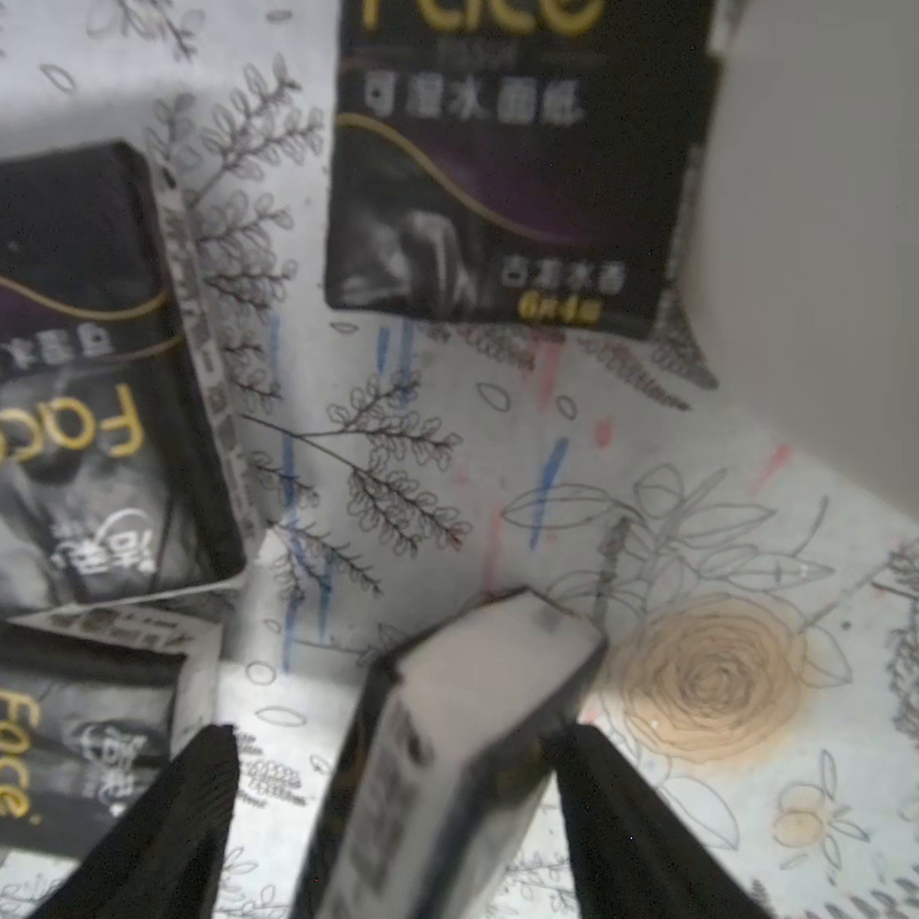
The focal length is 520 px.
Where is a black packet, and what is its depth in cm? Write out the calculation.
Location: (524, 116)
Edges: (334, 147), (698, 170)
Span in the image = √((698 − 334)² + (170 − 147)²) = 365 px
Real span ≈ 4.4 cm
Distance = focal length × real span ÷ span in the image = 520 × 4.4 ÷ 365 = 6.3 cm
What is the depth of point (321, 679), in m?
0.112
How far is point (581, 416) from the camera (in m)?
0.093
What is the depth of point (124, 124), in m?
0.085
